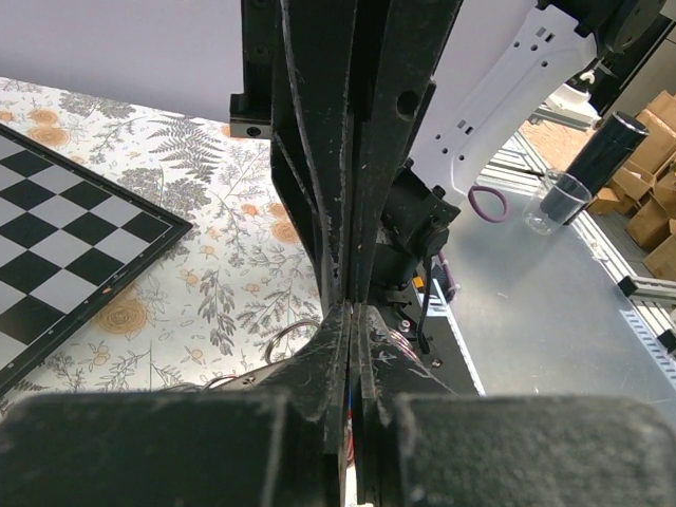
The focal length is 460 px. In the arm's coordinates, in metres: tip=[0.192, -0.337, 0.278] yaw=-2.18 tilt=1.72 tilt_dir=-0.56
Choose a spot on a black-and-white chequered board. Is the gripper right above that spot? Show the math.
Black-and-white chequered board: at (36, 237)
Spot straight below the gripper: below the image
Gap right in the image ≈ -0.233 m
Gap up in the image ≈ 0.222 m
Image right, in the arm's axes = (cos(yaw), sin(yaw)) = (cos(-2.18), sin(-2.18)) = (-0.572, -0.820)
Image up, in the arm's axes = (-sin(yaw), cos(yaw)) = (0.820, -0.572)
Move = gap right × image right + gap up × image up = -0.233 × (-0.572, -0.820) + 0.222 × (0.820, -0.572) = (0.315, 0.064) m
New position = tip + move = (0.192, -0.337) + (0.315, 0.064) = (0.507, -0.273) m
Distance to move = √(0.315² + 0.064²) = 0.321 m
Lined up (within 0.02 m)? 0.321 ≥ 0.02, so no
